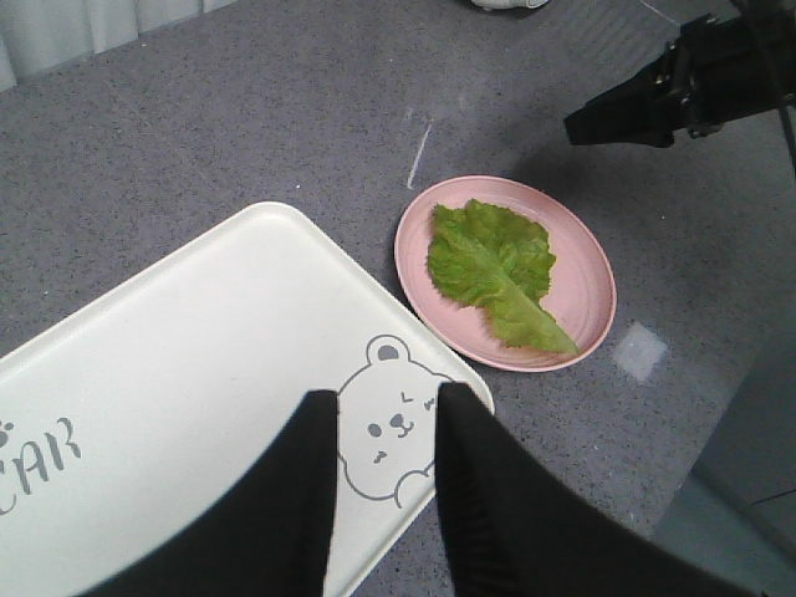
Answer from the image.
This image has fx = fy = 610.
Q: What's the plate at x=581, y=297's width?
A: Approximately 193 mm
